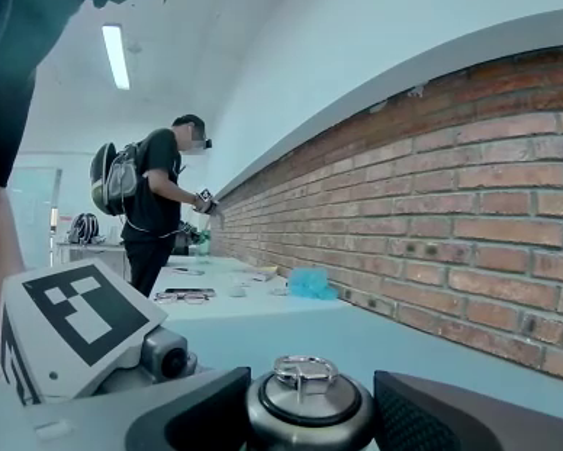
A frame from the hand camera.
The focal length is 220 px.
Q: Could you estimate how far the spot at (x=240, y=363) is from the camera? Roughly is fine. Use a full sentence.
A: From where the picture was taken, the spot at (x=240, y=363) is about 30 centimeters away.
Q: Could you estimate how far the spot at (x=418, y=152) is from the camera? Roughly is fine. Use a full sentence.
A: From where the picture was taken, the spot at (x=418, y=152) is about 51 centimeters away.
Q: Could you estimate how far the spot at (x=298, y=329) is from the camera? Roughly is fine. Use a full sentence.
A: From where the picture was taken, the spot at (x=298, y=329) is about 44 centimeters away.
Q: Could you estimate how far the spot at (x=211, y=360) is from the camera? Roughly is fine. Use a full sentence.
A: From where the picture was taken, the spot at (x=211, y=360) is about 30 centimeters away.
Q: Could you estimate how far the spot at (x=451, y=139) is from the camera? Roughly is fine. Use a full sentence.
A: From where the picture was taken, the spot at (x=451, y=139) is about 43 centimeters away.
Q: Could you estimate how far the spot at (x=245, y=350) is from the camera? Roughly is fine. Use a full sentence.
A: From where the picture was taken, the spot at (x=245, y=350) is about 34 centimeters away.
